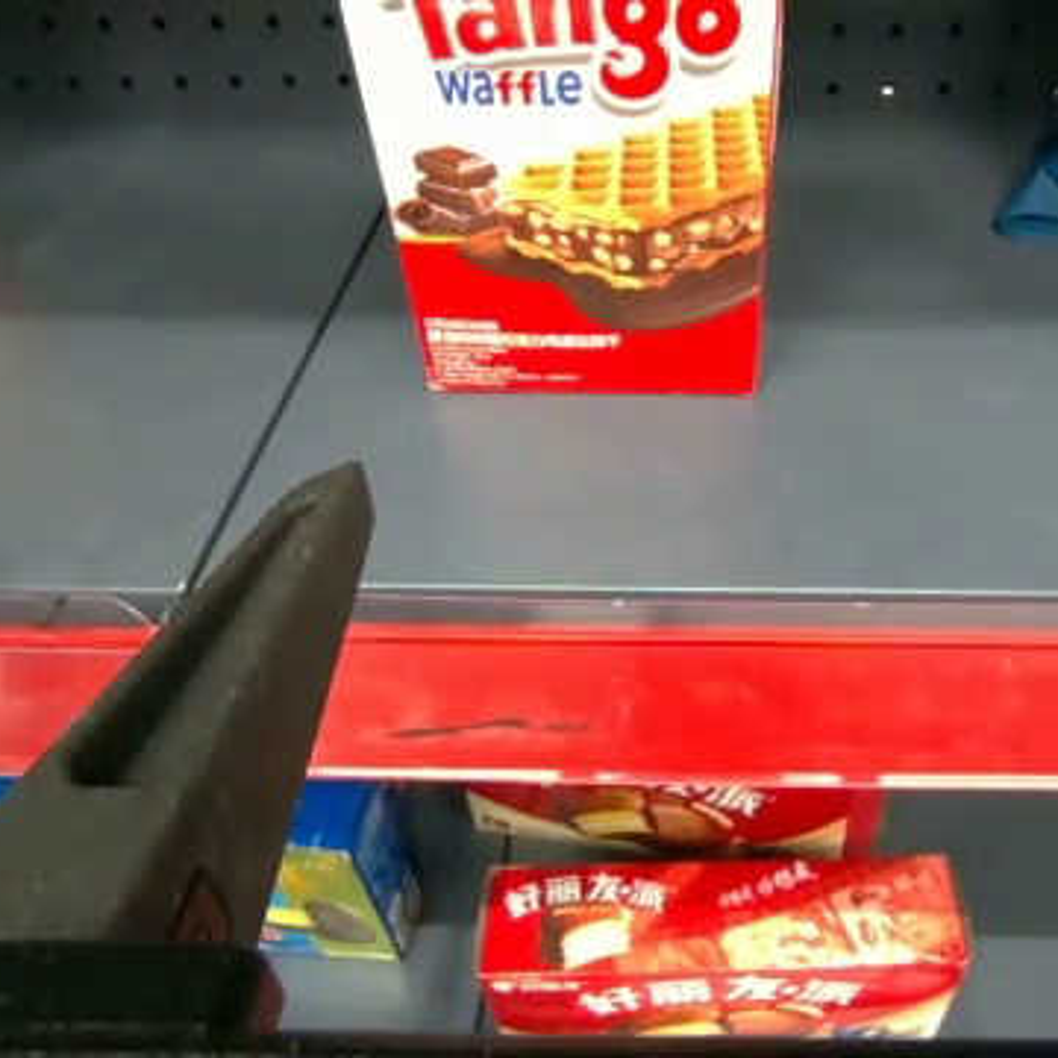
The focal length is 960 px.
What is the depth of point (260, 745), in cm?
8.9
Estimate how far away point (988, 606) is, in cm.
22.4
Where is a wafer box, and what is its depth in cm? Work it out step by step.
Position in the image: (568, 113)
Edges: (386, 196), (768, 196)
Size in pixels = 768 − 386 = 382 px
True size ≈ 9.7 cm
Distance from the camera = focal length × true size ÷ size in pixels = 960 × 9.7 ÷ 382 = 24.4 cm
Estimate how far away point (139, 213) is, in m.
0.379
